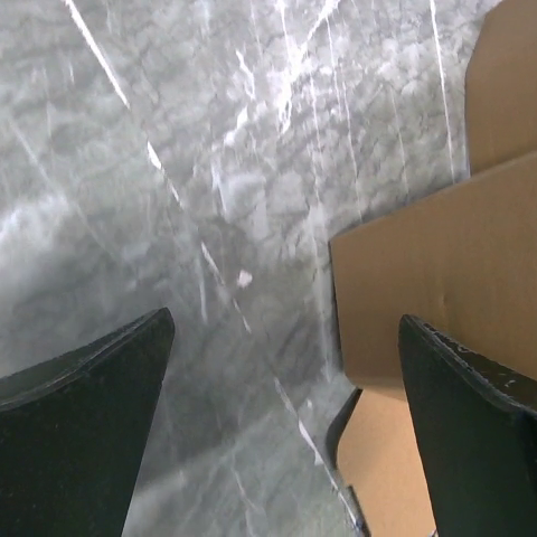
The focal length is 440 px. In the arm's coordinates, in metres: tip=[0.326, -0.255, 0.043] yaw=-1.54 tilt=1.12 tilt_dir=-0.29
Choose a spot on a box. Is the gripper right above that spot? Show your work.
Box: pixel (529, 260)
Spot straight below the gripper: (245, 324)
Error right in the image ~ 0.036 m
Error up in the image ~ 0.016 m
Image right, in the arm's axes = (cos(yaw), sin(yaw)) = (cos(-1.54), sin(-1.54)) = (0.031, -1.000)
Image up, in the arm's axes = (-sin(yaw), cos(yaw)) = (1.000, 0.031)
Move = error right * image right + error up * image up = 0.036 * (0.031, -1.000) + 0.016 * (1.000, 0.031) = (0.017, -0.036) m
Goal = tip + move = (0.326, -0.255) + (0.017, -0.036) = (0.343, -0.291) m
Length of the move = sqrt(0.017**2 + (-0.036)**2) = 0.040 m
Lined up (within 0.02 m)? 0.040 >= 0.02, so no
